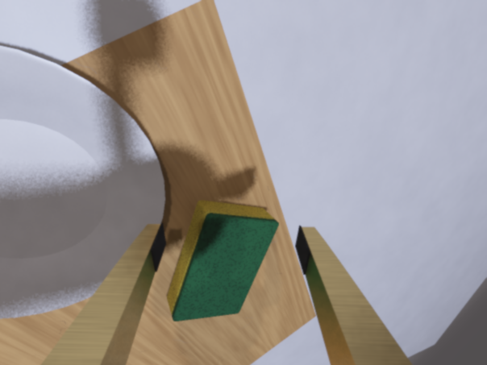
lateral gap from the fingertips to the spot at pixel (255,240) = right by 0.8 in
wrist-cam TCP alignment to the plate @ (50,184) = left by 4.4 in, up by 0.7 in
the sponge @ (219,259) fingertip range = 3.0 in
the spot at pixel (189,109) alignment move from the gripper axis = left by 1.2 in, up by 2.1 in
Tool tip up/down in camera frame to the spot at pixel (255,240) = down
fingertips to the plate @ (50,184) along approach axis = 1.0 in
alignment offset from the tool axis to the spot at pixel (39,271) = left by 5.2 in, down by 1.6 in
